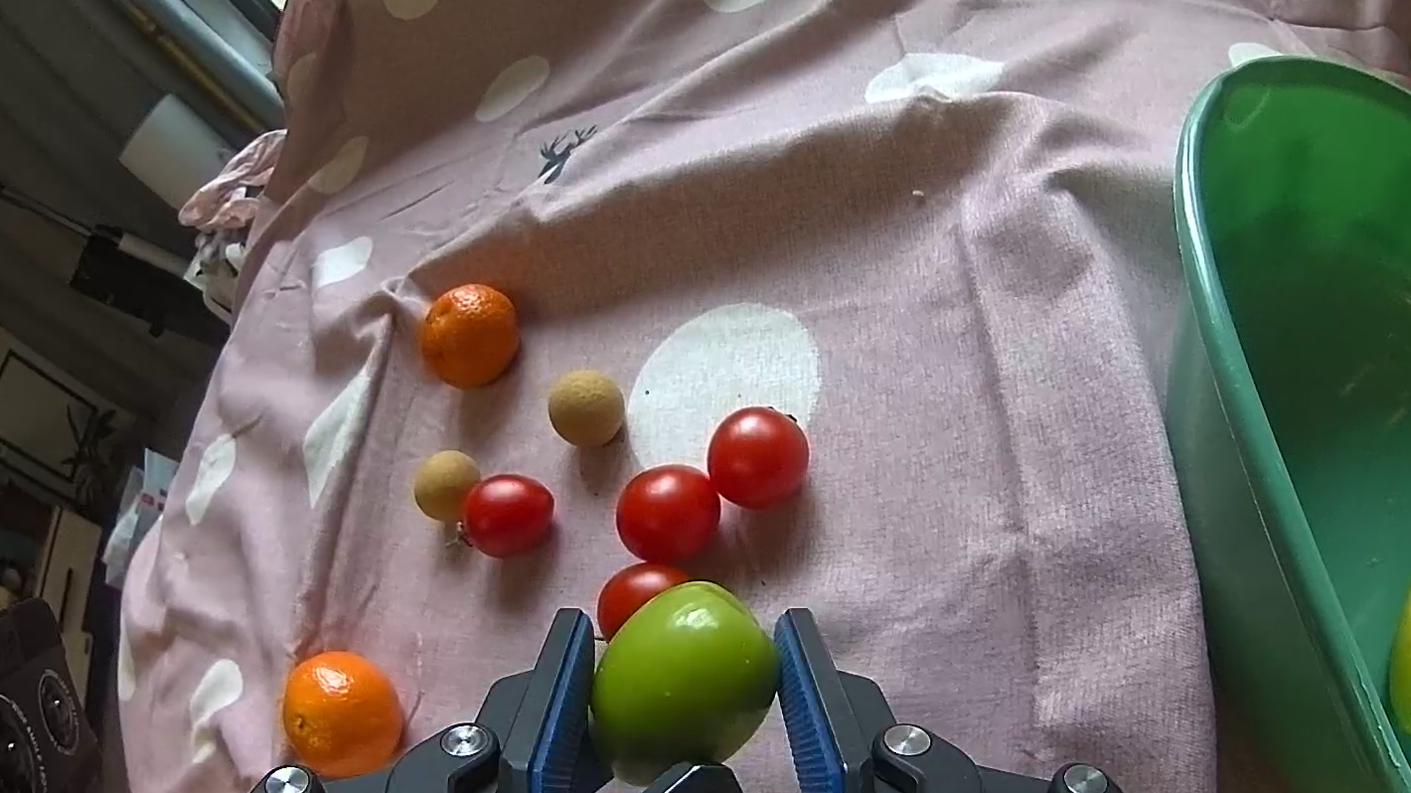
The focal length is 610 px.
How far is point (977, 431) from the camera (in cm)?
14.7
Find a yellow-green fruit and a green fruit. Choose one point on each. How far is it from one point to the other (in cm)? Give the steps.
Yellow-green fruit: pixel (586, 403), depth ≈ 19.8 cm
Green fruit: pixel (686, 682), depth ≈ 10.0 cm
Gap in the image plane ≈ 6.6 cm
Depth gap = 19.8 − 10.0 = 9.8 cm
Straight-line distance = √(gap in the image plane² + depth gap²) = √(6.6² + 9.8²) = 11.8 cm
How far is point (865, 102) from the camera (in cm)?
22.8
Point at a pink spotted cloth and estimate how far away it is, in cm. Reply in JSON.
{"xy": [807, 98], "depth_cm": 24.1}
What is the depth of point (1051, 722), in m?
0.106
